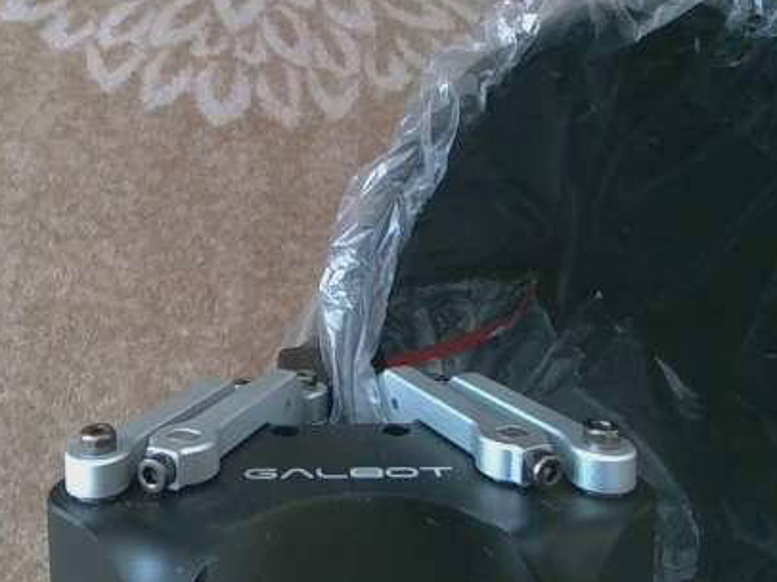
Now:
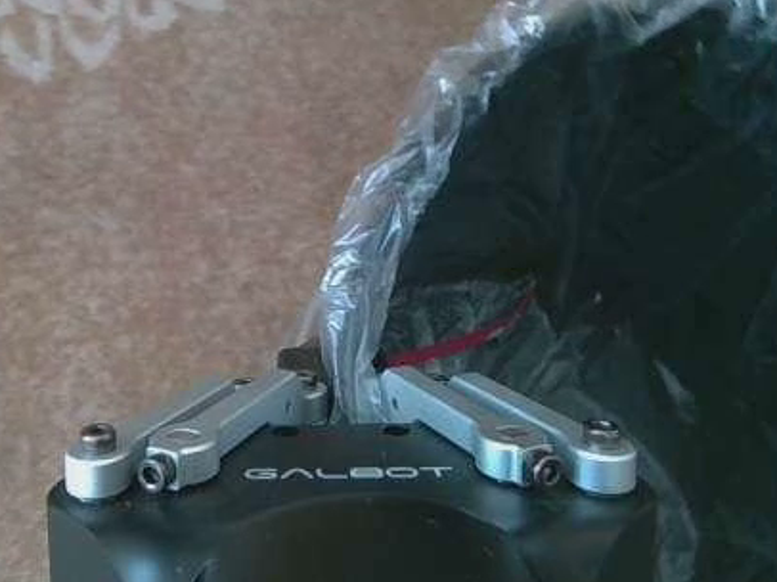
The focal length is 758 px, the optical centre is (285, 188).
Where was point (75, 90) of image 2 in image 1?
[319, 137]
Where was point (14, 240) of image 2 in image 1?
[264, 267]
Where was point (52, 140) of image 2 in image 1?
[299, 181]
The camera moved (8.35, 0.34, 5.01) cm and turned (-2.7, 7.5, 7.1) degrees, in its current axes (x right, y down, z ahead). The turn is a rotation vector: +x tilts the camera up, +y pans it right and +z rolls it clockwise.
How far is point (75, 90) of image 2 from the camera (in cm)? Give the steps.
In image 1: (319, 137)
Lens distortion: small
Without the rotation = (319, 137) rotated by (2.7, -7.5, -7.1) degrees = (211, 103)
Disparity in x = 211 − 75 = 136 px
Pixels from centre = 211 − 285 = -74 px
Depth = (focal length × move right − pixels from centre × move ahead) ÷ disparity = (758 × 8.35 − (-74) × 5.01) ÷ 136 = (6329.3 − (-370.74)) ÷ 136 = 6700.04 ÷ 136 = 49.3 cm
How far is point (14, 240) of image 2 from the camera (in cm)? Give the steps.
In image 1: (264, 267)
Lens distortion: small
Without the rotation = (264, 267) rotated by (2.7, -7.5, -7.1) degrees = (172, 240)
Disparity in x = 172 − 14 = 158 px
Pixels from centre = 172 − 285 = -113 px
Depth = (focal length × move right − pixels from centre × move ahead) ÷ disparity = (758 × 8.35 − (-113) × 5.01) ÷ 158 = (6329.3 − (-566.13)) ÷ 158 = 6895.43 ÷ 158 = 43.6 cm
